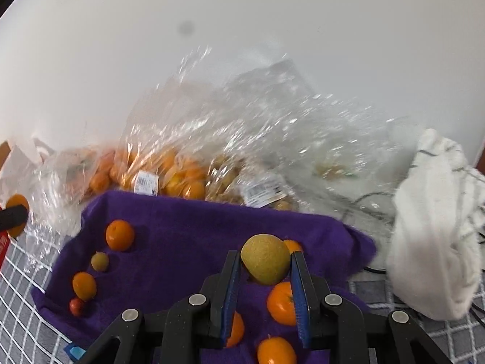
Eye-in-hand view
Prompt: If the arm reached for the image centre instead of the white rag, which way would it be off from the white rag, left or right?
Response: left

Prompt: If depth is the z coordinate along the optical axis, pointing away from the lens, is the depth of the yellow-green fruit seen at (265, 259) higher than that of the white rag?
Response: no

Prompt: After trading the spots of the white rag and the yellow-green fruit seen at (265, 259), which way would the white rag have moved in the picture, right or left?
Response: left

Prompt: If the gripper always grabs whichever remaining object is closest to the camera, would it grab the white rag later than the yellow-green fruit seen at (265, 259)?
Response: yes

